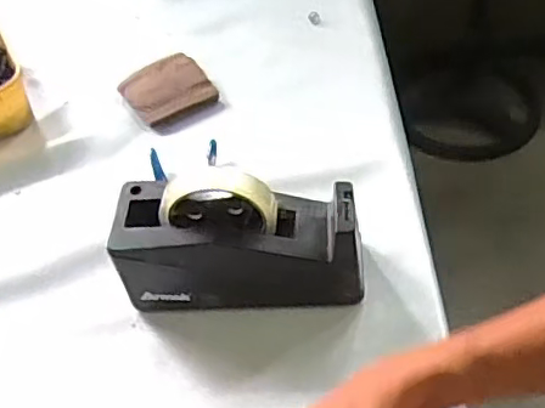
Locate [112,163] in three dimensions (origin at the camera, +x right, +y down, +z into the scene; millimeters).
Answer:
(-174, -45, 759)

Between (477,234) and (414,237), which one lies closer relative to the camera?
(414,237)

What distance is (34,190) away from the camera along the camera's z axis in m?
0.747

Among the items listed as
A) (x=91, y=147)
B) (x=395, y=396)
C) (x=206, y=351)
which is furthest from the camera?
(x=91, y=147)

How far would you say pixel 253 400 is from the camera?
1.821ft

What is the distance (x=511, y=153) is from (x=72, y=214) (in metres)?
1.483

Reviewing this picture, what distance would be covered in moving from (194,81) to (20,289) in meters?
0.311

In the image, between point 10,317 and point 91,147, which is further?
point 91,147

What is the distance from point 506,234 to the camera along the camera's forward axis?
1.751 m

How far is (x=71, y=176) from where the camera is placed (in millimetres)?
751

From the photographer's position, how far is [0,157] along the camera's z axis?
76.7 cm

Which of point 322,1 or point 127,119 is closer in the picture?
point 127,119

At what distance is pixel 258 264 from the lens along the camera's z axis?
559 mm

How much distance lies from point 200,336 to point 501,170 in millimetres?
1480

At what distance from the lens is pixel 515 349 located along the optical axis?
0.336m

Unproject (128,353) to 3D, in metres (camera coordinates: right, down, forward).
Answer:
(-0.125, 0.131, 0.604)

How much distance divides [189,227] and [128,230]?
0.048 metres

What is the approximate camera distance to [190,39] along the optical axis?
90.4 cm

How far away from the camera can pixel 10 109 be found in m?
0.770

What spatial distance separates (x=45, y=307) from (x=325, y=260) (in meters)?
0.268

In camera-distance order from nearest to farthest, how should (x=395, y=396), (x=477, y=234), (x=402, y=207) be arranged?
(x=395, y=396), (x=402, y=207), (x=477, y=234)

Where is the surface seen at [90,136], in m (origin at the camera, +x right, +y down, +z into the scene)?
(-0.200, -0.074, 0.766)

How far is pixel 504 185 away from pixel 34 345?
1.483 m
